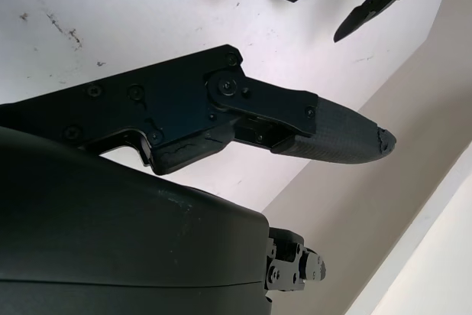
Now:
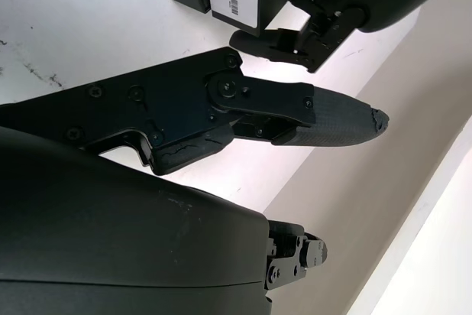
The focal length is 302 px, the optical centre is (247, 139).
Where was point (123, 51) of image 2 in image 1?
[139, 18]
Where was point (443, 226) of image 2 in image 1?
[444, 240]
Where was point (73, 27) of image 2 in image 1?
out of view
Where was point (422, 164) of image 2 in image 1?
[426, 178]
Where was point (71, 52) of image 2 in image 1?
[91, 10]
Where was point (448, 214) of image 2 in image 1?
[450, 228]
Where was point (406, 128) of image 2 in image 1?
[412, 141]
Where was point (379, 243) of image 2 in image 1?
[378, 253]
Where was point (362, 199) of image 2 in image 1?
[363, 208]
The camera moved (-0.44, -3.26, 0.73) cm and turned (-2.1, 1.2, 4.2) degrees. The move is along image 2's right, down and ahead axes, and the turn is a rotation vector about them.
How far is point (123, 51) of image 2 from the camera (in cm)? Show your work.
Match in image 1: (139, 18)
Lens distortion: small
Corrected for the turn = (139, 18) rotated by (2.1, -1.2, -4.2) degrees = (121, 13)
Disparity in y = 13 - 51 = -38 px
Pixels from centre = 13 - 139 = -126 px
Depth = (focal length * move down - pixels from centre * move ahead) / disparity = (302 * (-3.26) - (-126) * 0.73) / (-38) = (-984.52 - (-91.98)) / (-38) = -892.54 / (-38) = 23.5 cm
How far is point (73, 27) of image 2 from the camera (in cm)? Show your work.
Match in image 1: out of view, so can't triangulate
Depth ≈ 19.0 cm
